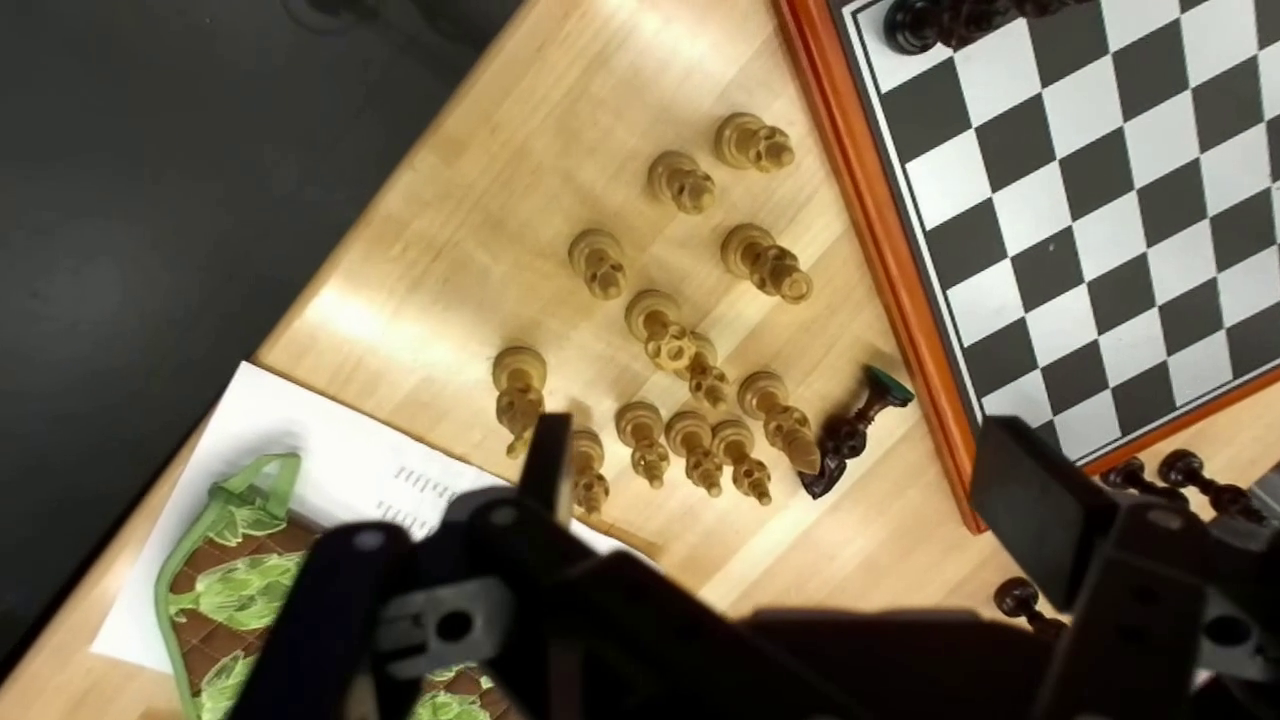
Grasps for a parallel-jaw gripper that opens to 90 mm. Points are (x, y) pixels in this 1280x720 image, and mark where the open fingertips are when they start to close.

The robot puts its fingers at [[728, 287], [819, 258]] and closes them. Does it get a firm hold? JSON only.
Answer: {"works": true}

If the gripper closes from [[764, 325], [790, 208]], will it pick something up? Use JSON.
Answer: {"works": true}

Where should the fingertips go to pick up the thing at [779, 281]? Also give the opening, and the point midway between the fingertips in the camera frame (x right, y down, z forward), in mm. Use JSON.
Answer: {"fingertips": [[719, 258], [824, 275]], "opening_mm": 56, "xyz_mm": [65, -46, 361]}

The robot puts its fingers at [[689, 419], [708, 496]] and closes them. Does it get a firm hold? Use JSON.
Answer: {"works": true}

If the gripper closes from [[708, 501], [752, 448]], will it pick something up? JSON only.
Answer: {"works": false, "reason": "slips"}

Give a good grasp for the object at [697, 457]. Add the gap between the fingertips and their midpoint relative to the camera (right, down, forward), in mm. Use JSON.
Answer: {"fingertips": [[679, 487], [719, 431]], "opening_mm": 40, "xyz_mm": [32, 55, 406]}

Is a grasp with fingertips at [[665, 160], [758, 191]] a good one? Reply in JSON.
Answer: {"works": false, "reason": "slips"}

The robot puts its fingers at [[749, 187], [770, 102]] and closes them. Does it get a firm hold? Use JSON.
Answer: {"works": true}

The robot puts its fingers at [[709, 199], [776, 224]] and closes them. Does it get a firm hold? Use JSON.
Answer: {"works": false, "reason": "misses"}

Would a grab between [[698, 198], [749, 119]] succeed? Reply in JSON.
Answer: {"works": false, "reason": "finger_hits_object"}

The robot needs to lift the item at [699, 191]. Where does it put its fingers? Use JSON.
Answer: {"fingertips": [[673, 133], [700, 239]]}

